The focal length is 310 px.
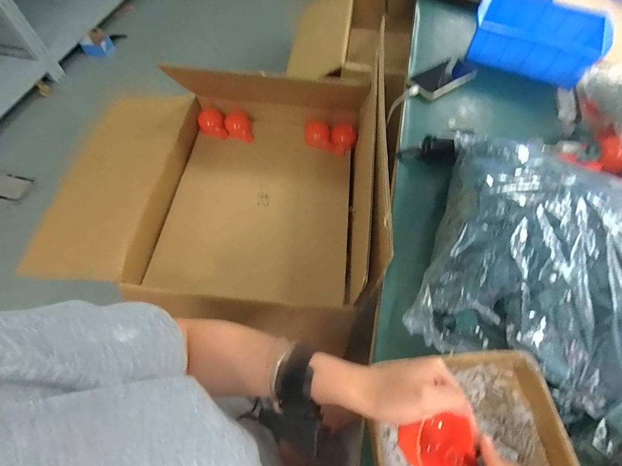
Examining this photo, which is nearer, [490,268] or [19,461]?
[19,461]

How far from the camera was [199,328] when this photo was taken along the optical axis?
13.46 inches

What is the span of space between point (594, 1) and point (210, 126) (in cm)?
109.1

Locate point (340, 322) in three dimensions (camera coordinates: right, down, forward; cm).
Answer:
(4.8, 14.7, 51.4)

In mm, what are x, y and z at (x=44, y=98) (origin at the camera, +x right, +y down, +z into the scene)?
(-1331, -675, 1561)

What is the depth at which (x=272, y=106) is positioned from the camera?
0.736 metres

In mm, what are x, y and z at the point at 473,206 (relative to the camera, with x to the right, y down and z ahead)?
(210, -35, 406)

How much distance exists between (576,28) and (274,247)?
811mm

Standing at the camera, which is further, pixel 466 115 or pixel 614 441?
pixel 466 115

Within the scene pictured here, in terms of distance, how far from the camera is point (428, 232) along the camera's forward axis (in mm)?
492

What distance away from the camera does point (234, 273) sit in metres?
0.657

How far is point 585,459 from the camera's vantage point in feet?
1.126

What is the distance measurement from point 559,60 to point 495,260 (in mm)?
547

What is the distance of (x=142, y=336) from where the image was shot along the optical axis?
10.25 inches

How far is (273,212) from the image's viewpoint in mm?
678

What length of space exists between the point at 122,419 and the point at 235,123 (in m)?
0.660

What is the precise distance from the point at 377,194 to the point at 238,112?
1.599 ft

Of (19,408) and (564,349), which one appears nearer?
(19,408)

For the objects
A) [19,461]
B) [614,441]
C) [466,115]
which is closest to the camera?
[19,461]

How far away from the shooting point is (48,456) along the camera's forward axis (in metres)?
0.152

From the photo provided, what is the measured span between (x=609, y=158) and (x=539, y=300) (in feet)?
1.156

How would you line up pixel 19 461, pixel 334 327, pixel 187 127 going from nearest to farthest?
pixel 19 461 → pixel 334 327 → pixel 187 127

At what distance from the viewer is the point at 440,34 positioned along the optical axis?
76.9 cm
